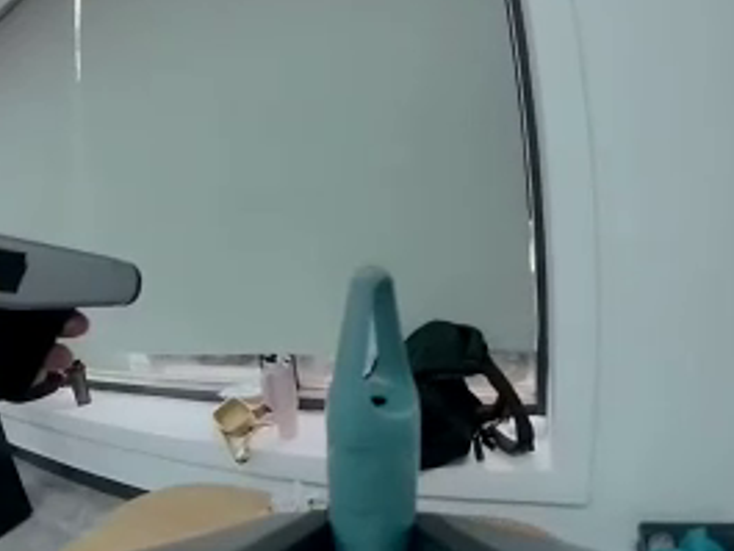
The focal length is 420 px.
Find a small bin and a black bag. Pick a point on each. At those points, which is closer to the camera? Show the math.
Small bin: pixel (729, 535), depth ≈ 70.4 cm
Black bag: pixel (444, 353), depth ≈ 99.1 cm
Compare the depths: 70.4 < 99.1
Closer: small bin
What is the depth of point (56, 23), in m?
1.43
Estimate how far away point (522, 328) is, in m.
1.13
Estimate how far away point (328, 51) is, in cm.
111.1
